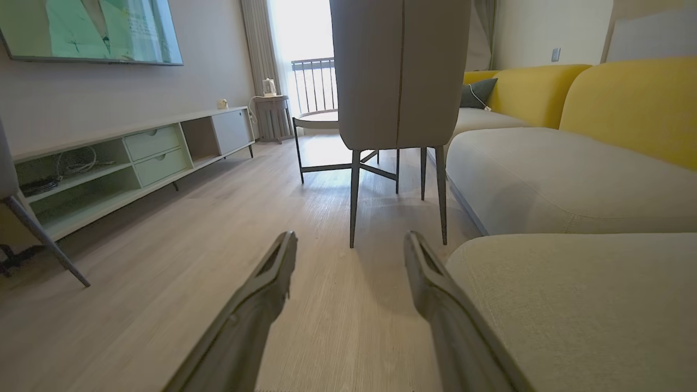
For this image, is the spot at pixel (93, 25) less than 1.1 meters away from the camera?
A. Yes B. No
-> B
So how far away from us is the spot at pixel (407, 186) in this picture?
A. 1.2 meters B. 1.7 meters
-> B
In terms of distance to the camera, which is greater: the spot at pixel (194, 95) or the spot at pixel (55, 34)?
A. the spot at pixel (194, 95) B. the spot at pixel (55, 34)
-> A
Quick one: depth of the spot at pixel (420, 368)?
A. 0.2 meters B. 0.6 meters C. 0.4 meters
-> B
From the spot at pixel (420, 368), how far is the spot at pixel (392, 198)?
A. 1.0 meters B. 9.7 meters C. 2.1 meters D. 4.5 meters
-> A
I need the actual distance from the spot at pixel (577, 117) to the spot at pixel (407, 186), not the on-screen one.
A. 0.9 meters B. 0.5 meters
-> A
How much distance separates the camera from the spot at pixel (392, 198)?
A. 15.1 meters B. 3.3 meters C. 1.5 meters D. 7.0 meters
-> C
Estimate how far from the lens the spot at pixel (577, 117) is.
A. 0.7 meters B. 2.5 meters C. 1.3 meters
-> C
